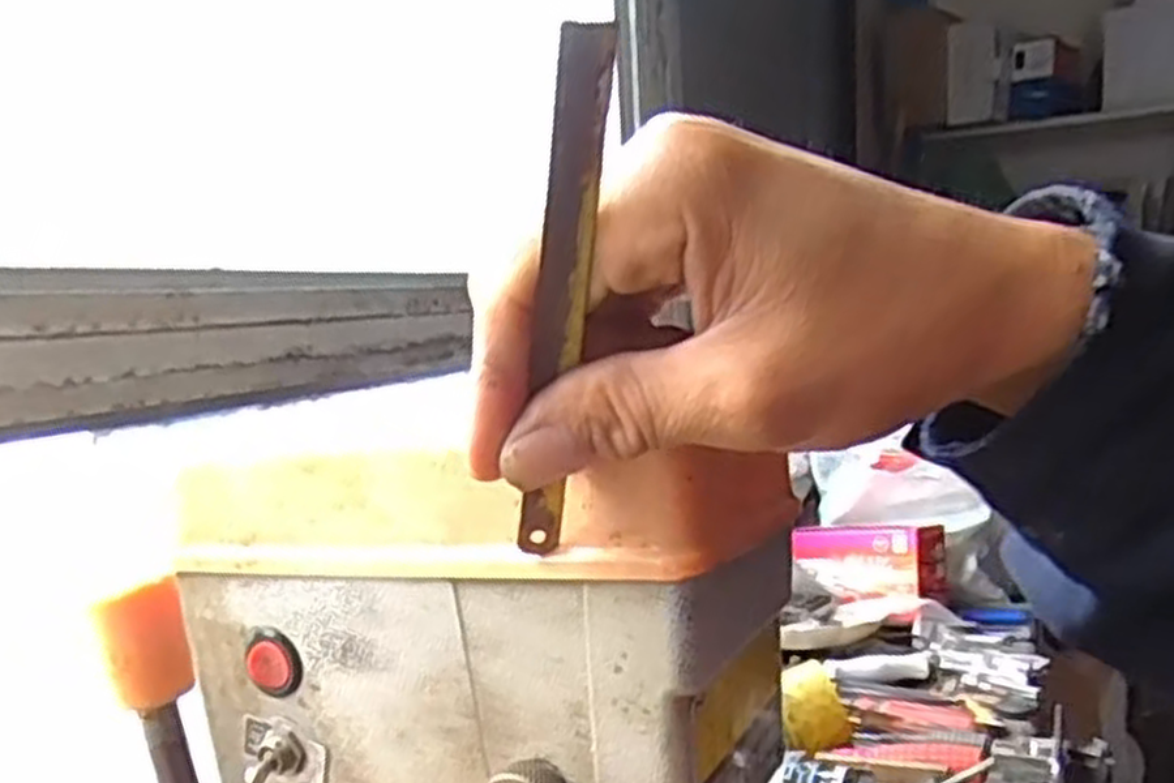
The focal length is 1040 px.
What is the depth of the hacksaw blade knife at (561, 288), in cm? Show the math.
Opposite edges: (591, 20), (531, 553)
Physical size across the view ≈ 12.1 cm
Size in pixels = √((591 − 531)² + (553 − 20)²) = 536 px
Depth = focal length × physical size / size in pixels = 1040 × 12.1 / 536 = 23.5 cm
